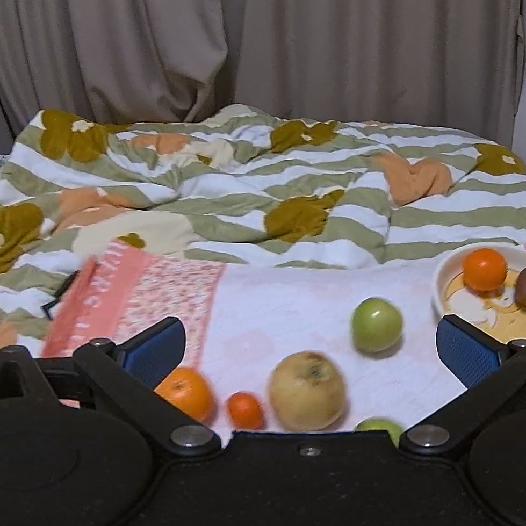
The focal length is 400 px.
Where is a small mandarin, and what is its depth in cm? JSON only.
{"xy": [245, 410], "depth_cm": 32.0}
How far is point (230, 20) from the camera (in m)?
1.267
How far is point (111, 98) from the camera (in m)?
1.311
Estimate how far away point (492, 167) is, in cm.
111.9
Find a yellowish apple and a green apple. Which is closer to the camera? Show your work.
Yellowish apple: pixel (307, 390), depth ~ 31.0 cm
Green apple: pixel (375, 325), depth ~ 38.7 cm
Compare the depths: 31.0 < 38.7
Closer to the camera: yellowish apple
